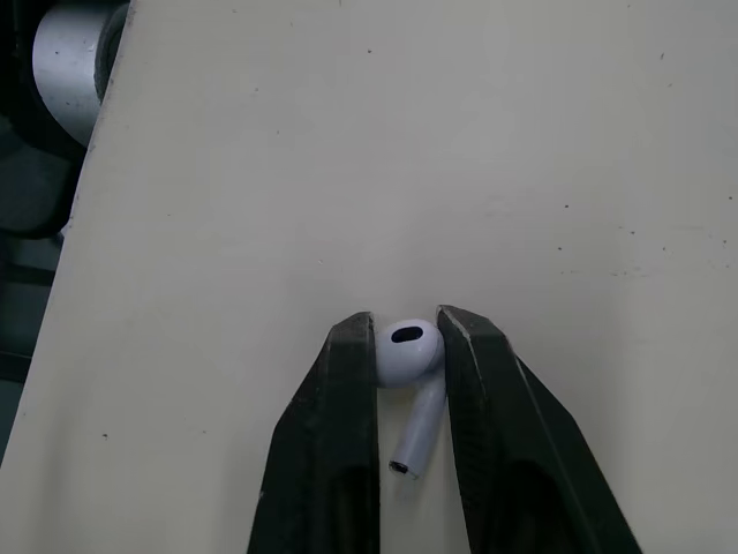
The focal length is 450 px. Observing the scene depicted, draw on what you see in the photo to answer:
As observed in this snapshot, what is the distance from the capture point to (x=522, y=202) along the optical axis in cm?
10.5

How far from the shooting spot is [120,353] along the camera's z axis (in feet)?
0.35

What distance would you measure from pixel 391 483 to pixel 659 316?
70 mm

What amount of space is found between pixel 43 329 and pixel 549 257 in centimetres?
12.4

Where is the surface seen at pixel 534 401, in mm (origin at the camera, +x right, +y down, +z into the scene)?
(25, 18, 68)

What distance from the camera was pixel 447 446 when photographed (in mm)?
93

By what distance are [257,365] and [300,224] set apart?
0.04 metres

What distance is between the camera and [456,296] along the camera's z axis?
0.10 m

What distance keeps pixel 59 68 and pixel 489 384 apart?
0.771ft

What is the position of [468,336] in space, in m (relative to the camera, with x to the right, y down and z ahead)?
(0.017, 0.010, 0.079)

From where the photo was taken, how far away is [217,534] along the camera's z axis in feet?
0.33

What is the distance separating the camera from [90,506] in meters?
0.10

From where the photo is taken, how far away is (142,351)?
0.11 meters

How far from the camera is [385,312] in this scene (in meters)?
0.10

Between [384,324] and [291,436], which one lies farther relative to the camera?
[384,324]

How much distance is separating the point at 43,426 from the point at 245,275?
6.0 cm

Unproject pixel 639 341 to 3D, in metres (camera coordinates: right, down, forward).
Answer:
(0.060, 0.014, 0.100)

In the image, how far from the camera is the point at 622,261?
102 millimetres

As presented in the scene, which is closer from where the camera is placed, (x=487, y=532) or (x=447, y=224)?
(x=487, y=532)

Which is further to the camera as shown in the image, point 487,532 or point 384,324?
point 384,324

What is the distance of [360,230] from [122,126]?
0.07m
